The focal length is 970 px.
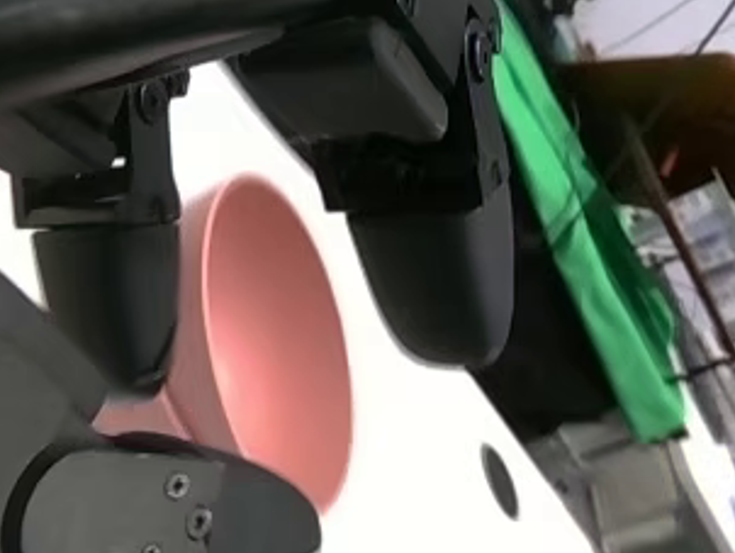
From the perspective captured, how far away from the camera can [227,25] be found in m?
0.09

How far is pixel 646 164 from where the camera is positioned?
1.18 meters

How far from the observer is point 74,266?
0.15 metres

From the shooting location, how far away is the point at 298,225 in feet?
1.24

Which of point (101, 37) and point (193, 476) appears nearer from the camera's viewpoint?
point (101, 37)

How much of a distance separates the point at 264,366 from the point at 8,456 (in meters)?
0.29

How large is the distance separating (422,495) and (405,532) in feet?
0.16

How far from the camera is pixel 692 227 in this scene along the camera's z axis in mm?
1100

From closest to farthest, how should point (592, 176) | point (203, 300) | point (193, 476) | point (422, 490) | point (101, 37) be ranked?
point (101, 37) → point (193, 476) → point (203, 300) → point (422, 490) → point (592, 176)

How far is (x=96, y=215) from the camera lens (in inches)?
5.85

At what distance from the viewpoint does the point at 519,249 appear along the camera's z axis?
3.375 ft

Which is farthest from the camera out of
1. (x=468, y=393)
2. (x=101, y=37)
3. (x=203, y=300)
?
(x=468, y=393)

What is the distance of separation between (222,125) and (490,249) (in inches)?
16.98

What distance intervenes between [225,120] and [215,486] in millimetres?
464

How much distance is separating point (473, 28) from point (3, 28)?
3.44 inches

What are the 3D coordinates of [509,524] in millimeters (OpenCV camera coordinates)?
(103, 180, 707)

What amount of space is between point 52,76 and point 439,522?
542 mm

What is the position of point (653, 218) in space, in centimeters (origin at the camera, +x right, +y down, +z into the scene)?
(36.3, -7.5, 122.7)

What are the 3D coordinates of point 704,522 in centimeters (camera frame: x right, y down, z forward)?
(44.8, 32.7, 129.1)

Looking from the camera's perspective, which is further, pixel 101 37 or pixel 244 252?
pixel 244 252

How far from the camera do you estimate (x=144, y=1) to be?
7.6 centimetres

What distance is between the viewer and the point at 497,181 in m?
0.15
